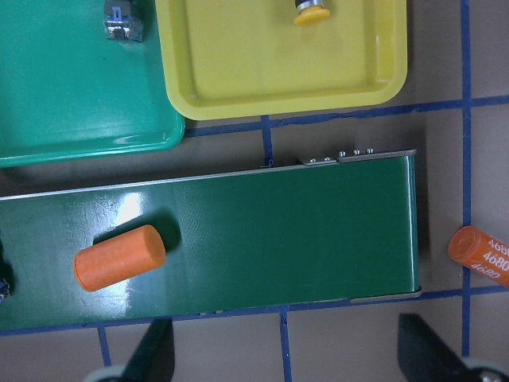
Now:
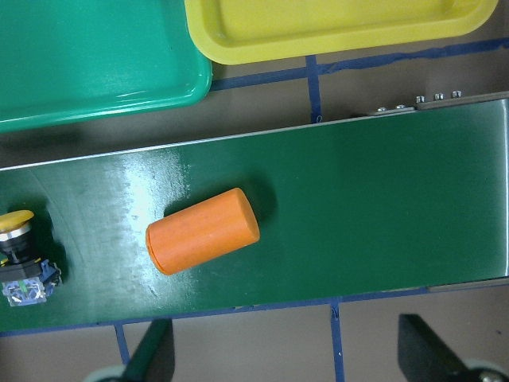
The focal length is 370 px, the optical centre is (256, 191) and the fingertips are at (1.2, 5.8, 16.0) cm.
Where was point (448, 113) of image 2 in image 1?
[362, 166]
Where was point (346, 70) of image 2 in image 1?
[292, 125]
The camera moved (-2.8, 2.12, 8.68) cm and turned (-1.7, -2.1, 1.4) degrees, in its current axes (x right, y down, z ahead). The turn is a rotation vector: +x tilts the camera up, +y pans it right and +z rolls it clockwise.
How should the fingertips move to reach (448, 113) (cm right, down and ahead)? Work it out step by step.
Same point in image 1: (362, 166)
Lens distortion: small
Corrected for the turn = (362, 166) rotated by (1.7, 2.1, -1.4) degrees = (376, 152)
Parallax in x = 376 - 448 = -72 px
Pixels from centre = 376 - 256 = 120 px
Depth = (focal length · move right - pixels from centre · move ahead) / parallax = (370 · (-2.8) - 120 · 8.68) / (-72) = (-1036 - 1041.6) / (-72) = -2077.6 / (-72) = 28.9 cm
Right of the camera = (x - centre x) · depth / focal length = (448 - 256) · 28.9 / 370 = 15.0 cm
Down from the camera = (y - centre y) · depth / focal length = (113 - 191) · 28.9 / 370 = -6.1 cm
From the fingertips = (right, down, depth) - fingertips = (15.0, -6.1, 28.9) - (1.2, 5.8, 16.0) = (13.8, -11.9, 12.9) cm
Between the fingers? no
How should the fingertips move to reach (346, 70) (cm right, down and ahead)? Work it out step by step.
Same point in image 1: (292, 125)
Lens distortion: small
Corrected for the turn = (292, 125) rotated by (1.7, 2.1, -1.4) degrees = (304, 112)
Parallax in x = 304 - 346 = -42 px
Pixels from centre = 304 - 256 = 48 px
Depth = (focal length · move right - pixels from centre · move ahead) / parallax = (370 · (-2.8) - 48 · 8.68) / (-42) = (-1036 - 416.64) / (-42) = -1452.64 / (-42) = 34.6 cm
Right of the camera = (x - centre x) · depth / focal length = (346 - 256) · 34.6 / 370 = 8.4 cm
Down from the camera = (y - centre y) · depth / focal length = (70 - 191) · 34.6 / 370 = -11.3 cm
From the fingertips = (right, down, depth) - fingertips = (8.4, -11.3, 34.6) - (1.2, 5.8, 16.0) = (7.2, -17.1, 18.6) cm
Between the fingers? no
